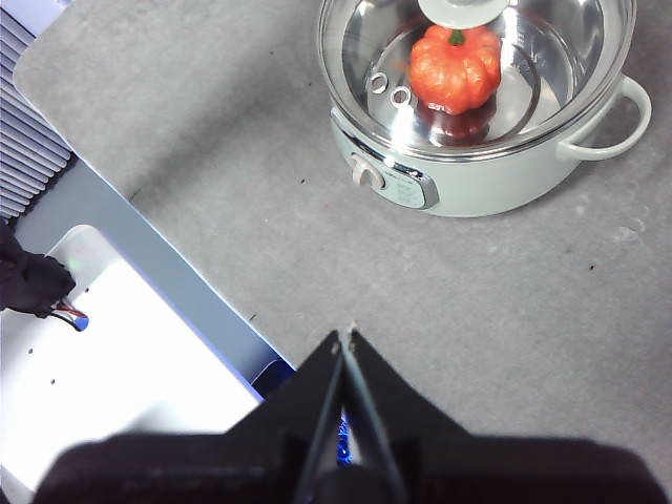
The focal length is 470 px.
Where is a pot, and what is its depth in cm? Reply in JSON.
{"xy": [494, 179], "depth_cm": 36.8}
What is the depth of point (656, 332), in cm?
40.2
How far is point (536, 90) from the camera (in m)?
0.460
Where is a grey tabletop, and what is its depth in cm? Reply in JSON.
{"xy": [211, 158], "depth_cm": 56.3}
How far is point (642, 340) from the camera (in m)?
0.403
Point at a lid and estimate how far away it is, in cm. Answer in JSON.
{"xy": [545, 53], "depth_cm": 44.9}
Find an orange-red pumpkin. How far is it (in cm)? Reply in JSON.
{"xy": [454, 66], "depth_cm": 39.8}
